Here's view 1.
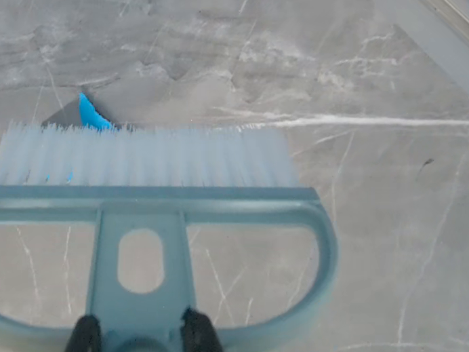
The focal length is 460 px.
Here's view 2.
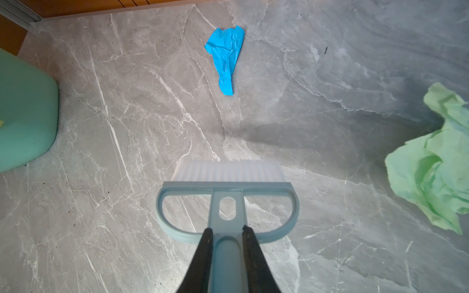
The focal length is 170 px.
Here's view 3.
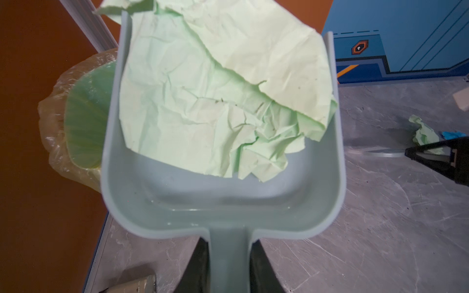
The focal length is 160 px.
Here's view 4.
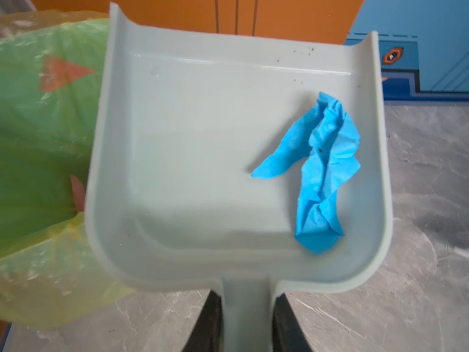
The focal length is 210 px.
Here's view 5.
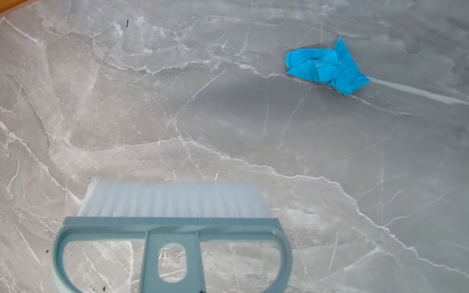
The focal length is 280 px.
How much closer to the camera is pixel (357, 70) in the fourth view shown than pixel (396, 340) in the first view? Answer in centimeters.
10.1 cm
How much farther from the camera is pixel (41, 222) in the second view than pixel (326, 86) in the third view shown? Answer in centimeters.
19.7 cm
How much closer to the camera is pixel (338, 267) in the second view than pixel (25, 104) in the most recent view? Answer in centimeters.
14.9 cm
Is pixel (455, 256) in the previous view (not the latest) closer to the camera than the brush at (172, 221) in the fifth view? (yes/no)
No
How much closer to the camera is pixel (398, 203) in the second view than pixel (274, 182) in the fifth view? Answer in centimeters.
8.1 cm
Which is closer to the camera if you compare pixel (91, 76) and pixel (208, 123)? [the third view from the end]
Pixel (208, 123)
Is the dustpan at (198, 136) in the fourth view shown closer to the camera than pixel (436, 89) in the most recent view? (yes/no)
Yes
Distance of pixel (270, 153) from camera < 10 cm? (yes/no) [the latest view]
No
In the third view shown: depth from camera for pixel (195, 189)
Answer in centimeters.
Roughly 9.8 cm
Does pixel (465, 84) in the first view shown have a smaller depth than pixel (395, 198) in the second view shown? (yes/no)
No
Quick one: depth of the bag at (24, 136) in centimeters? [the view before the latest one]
Roughly 26.9 cm
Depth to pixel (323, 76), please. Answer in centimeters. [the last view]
Roughly 25.4 cm
